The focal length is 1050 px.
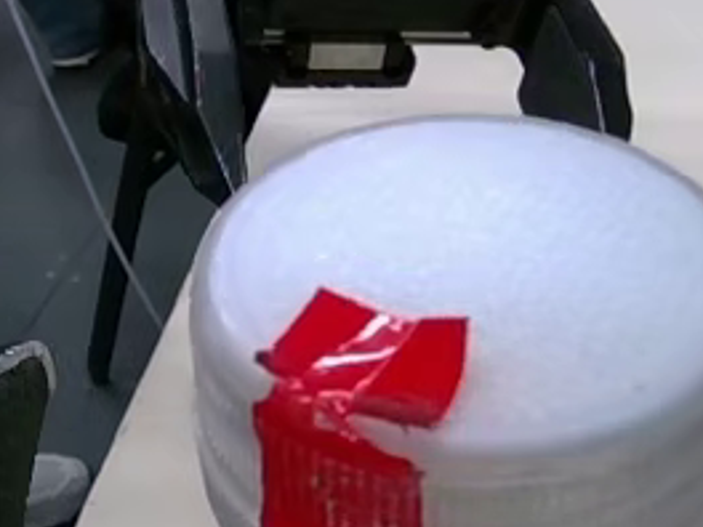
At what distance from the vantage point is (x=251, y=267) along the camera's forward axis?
7.6cm

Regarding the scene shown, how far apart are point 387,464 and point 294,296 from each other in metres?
0.01

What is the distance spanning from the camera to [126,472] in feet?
0.97

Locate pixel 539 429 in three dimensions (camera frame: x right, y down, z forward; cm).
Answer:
(1.2, 1.0, 6.5)

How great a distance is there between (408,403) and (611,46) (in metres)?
0.19

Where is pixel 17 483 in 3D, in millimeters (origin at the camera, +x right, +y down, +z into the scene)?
(-29, 19, 89)

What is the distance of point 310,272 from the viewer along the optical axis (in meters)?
0.07

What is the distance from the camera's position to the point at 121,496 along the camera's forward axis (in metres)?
0.29

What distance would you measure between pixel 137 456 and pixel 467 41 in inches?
5.81

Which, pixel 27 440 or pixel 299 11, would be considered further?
pixel 299 11

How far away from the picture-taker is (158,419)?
0.31 meters

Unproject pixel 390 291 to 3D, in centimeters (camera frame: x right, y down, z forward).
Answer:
(0.2, 0.2, 6.9)

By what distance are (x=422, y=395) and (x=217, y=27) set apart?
17.3 centimetres

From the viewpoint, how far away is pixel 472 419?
0.06 m

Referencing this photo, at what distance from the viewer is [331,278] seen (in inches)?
2.75

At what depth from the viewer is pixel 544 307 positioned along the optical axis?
0.239 ft

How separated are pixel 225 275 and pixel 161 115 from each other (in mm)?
158

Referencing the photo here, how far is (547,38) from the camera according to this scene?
255 millimetres
